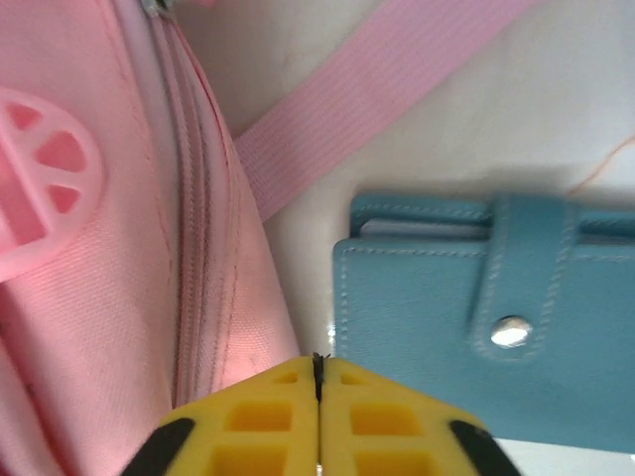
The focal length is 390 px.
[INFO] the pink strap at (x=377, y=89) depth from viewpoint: 4.4 inches
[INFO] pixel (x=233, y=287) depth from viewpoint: 4.1 inches
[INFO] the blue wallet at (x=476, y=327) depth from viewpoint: 4.6 inches
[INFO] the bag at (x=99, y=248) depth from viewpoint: 3.1 inches
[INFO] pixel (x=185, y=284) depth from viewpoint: 3.8 inches
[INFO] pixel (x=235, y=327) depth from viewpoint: 4.2 inches
